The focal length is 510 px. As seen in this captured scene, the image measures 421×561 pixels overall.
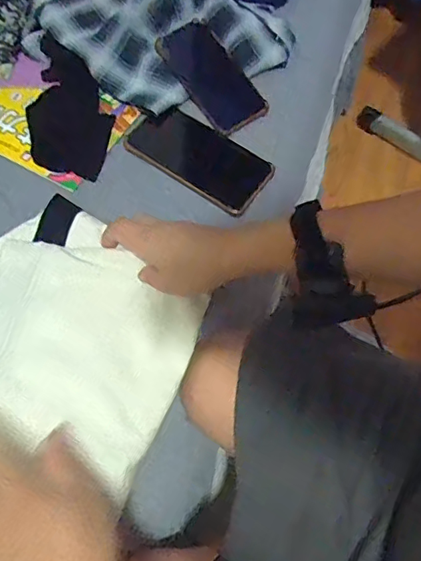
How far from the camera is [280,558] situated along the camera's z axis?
16.62 inches

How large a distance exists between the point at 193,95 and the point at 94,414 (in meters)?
0.40

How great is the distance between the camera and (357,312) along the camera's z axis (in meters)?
0.42

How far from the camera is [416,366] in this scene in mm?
496

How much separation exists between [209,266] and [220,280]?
0.02 meters

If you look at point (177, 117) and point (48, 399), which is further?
point (177, 117)

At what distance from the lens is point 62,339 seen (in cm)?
49.1

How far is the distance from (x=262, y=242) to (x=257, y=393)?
14.2 centimetres

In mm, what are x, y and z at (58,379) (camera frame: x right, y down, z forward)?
(-138, 90, 473)

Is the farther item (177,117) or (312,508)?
(177,117)

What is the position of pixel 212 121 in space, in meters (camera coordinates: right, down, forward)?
(0.003, -0.191, 0.619)

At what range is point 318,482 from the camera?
1.450 feet

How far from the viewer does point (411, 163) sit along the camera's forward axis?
1.08 metres

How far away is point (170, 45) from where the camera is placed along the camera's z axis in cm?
64.5

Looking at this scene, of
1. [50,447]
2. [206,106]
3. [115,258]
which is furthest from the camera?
[206,106]

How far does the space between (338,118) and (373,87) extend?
127 mm

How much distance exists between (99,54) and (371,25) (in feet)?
3.11

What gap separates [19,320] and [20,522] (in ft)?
0.65

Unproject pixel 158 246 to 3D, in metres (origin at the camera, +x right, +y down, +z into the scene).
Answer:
(-0.047, -0.030, 0.466)

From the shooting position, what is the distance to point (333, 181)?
1.11 m

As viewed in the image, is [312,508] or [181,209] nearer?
[312,508]

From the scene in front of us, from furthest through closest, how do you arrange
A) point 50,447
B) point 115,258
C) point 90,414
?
point 115,258 > point 90,414 > point 50,447

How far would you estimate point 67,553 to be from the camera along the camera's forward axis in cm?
33.6
